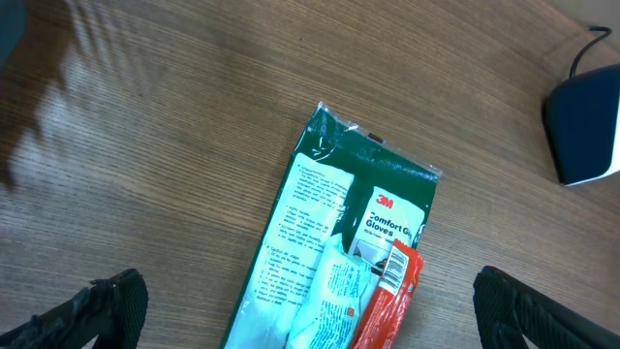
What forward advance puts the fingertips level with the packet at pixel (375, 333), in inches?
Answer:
About 3.0 in
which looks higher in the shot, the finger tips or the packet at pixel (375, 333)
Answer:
The finger tips
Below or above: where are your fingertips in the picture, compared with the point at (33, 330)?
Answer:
Above
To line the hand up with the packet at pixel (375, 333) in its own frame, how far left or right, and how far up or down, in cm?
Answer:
Right by 4.5 cm; down by 12.2 cm
